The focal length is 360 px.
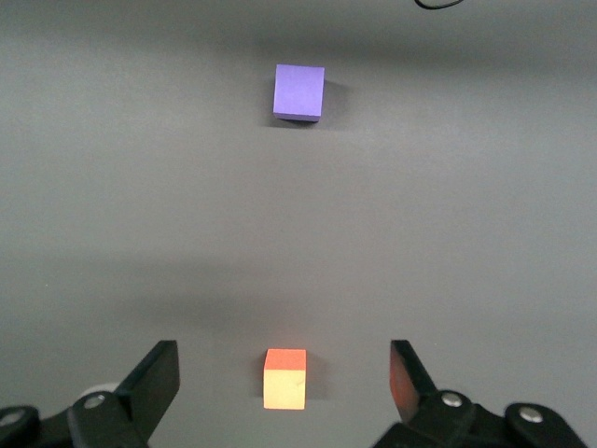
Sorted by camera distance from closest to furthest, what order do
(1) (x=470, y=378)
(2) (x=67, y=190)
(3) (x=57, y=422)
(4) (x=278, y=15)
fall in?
(3) (x=57, y=422)
(4) (x=278, y=15)
(2) (x=67, y=190)
(1) (x=470, y=378)

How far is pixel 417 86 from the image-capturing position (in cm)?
50.8

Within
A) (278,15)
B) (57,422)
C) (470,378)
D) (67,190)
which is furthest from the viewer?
(470,378)

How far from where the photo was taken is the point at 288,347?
572 millimetres

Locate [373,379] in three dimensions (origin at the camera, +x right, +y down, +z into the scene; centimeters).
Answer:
(11.7, 24.8, 57.9)

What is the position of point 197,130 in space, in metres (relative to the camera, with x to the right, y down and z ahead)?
(-0.150, -0.138, 0.520)

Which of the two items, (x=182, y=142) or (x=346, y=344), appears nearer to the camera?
(x=182, y=142)

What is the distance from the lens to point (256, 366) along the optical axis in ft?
1.896

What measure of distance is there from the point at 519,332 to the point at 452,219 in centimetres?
21.5

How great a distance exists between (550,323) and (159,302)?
2.018 feet

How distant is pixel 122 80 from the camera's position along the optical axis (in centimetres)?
51.1

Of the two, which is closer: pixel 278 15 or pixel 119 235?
pixel 278 15

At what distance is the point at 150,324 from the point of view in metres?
0.568

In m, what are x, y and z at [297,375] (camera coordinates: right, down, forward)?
(-0.006, 0.216, 0.518)

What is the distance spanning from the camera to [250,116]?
0.517 metres

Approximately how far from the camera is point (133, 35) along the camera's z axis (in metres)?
0.501

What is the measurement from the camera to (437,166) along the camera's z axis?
52.5cm

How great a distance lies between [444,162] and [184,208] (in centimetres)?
38.9

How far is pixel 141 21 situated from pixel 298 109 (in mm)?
261

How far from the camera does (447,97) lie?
0.510 meters

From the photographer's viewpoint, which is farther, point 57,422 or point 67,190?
point 67,190

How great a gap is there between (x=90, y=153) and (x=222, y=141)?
0.196 m

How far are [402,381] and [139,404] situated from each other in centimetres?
9.0
